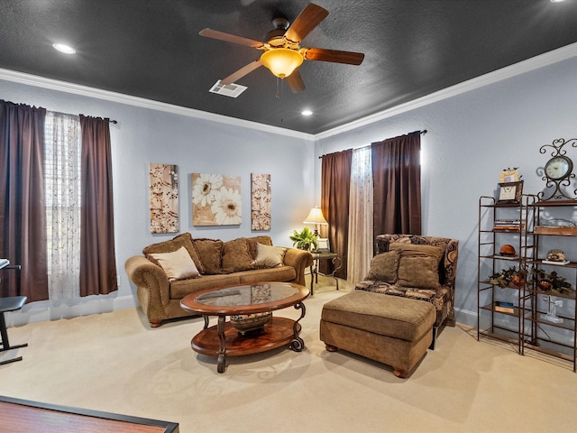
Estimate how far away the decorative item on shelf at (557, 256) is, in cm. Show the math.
Endpoints: (542, 260), (569, 262)
Actual size ≈ 24.6 cm
Size in pixels = √((569 - 542)² + (262 - 260)²) = 27 px
Focal length ≈ 290 px
Distance = focal length · actual size / size in pixels = 290 · 24.6 / 27 = 264.2 cm
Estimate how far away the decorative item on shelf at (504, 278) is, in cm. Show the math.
Endpoints: (487, 280), (525, 278)
Actual size ≈ 37.9 cm
Size in pixels = √((525 - 487)² + (280 - 278)²) = 38 px
Distance = focal length · actual size / size in pixels = 290 · 37.9 / 38 = 289.2 cm
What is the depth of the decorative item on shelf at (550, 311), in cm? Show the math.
Endpoints: (552, 296), (552, 322)
Actual size ≈ 24.7 cm
Size in pixels = 322 - 296 = 26 px
Distance = focal length · actual size / size in pixels = 290 · 24.7 / 26 = 275.5 cm
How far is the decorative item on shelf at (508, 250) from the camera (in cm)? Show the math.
Endpoints: (499, 251), (515, 251)
Actual size ≈ 16.8 cm
Size in pixels = 515 - 499 = 16 px
Distance = focal length · actual size / size in pixels = 290 · 16.8 / 16 = 304.5 cm
